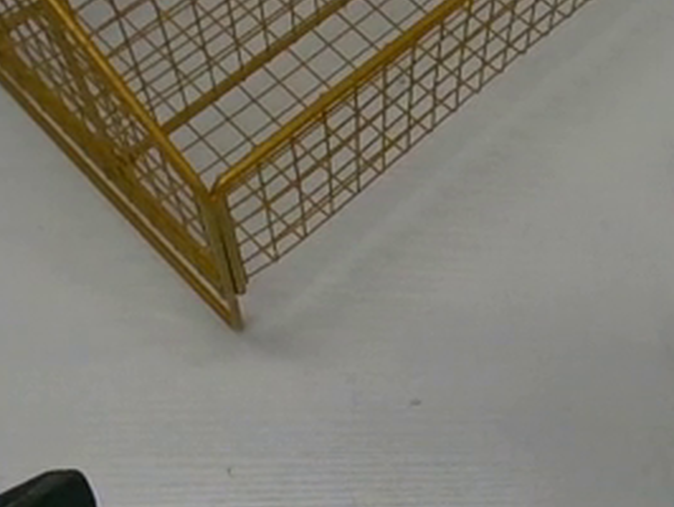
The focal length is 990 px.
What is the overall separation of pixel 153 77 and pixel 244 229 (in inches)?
3.13

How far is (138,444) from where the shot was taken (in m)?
0.372

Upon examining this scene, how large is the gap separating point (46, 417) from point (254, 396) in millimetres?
78

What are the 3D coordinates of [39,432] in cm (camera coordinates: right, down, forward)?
(-11.1, 6.7, 37.4)

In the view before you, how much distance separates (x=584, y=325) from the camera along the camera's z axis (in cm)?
38.8

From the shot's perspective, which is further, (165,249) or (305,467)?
(165,249)

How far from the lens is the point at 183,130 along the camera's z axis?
425 mm

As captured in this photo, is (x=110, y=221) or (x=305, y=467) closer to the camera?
(x=305, y=467)

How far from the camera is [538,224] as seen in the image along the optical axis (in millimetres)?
407

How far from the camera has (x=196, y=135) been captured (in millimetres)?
424

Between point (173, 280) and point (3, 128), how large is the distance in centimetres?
10.0

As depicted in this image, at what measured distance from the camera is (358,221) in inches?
16.08

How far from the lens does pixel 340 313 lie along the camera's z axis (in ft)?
1.287

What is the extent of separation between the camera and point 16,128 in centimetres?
43.0

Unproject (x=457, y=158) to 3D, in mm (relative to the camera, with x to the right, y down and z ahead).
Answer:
(51, -39, 420)

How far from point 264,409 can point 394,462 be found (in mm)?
53

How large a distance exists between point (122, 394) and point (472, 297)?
5.53 inches

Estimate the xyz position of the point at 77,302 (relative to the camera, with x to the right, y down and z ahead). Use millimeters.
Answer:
(-100, 20, 396)

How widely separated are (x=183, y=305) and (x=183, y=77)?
0.330 feet

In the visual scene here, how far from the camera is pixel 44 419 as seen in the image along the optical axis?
37.7 cm
